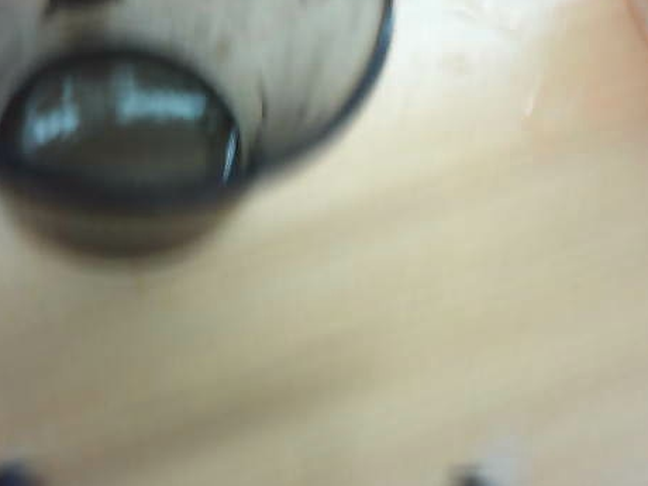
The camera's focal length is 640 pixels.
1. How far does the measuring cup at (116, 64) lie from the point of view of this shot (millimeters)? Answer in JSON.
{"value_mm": 119}
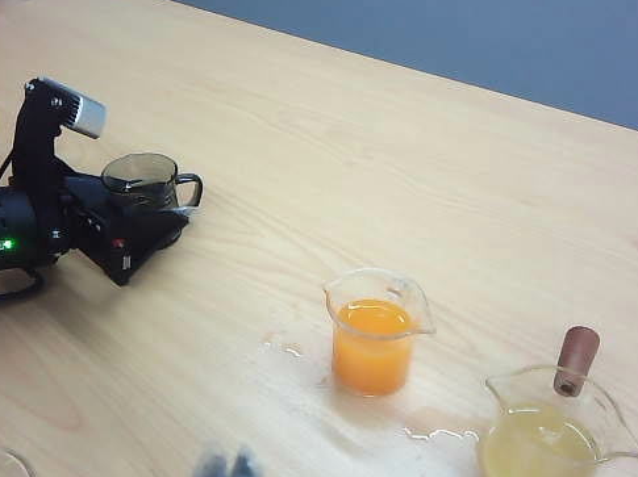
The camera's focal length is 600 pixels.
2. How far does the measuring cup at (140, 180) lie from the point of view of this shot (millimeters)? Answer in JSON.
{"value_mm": 447}
